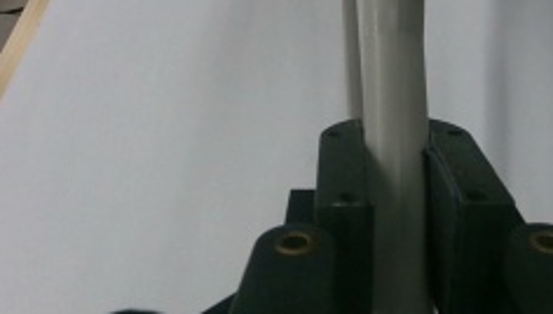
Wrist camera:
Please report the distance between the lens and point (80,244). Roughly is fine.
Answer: 12 in
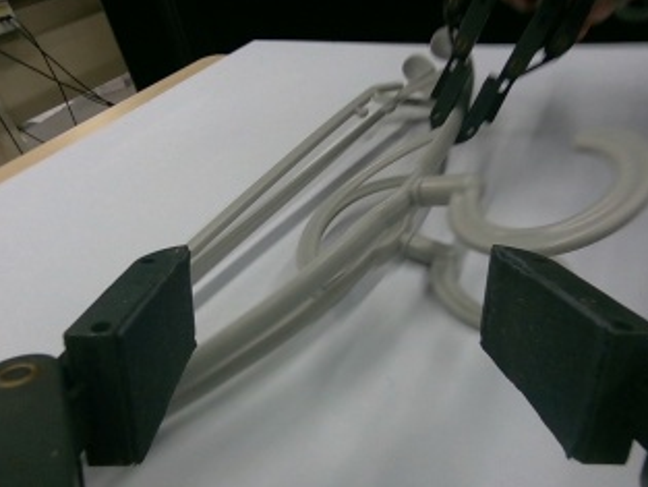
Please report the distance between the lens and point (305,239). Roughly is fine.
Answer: 10 in
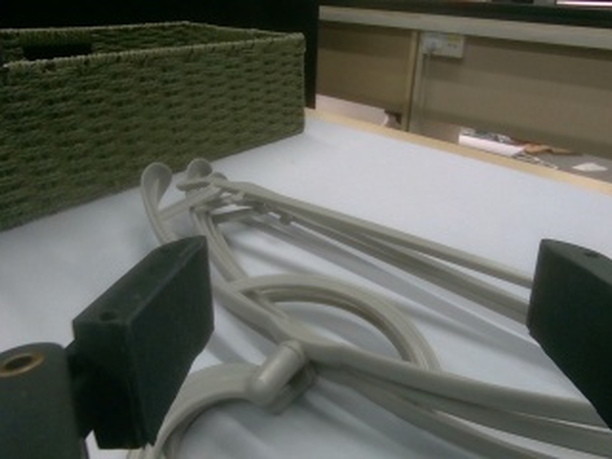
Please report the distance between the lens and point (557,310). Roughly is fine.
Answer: 3 in
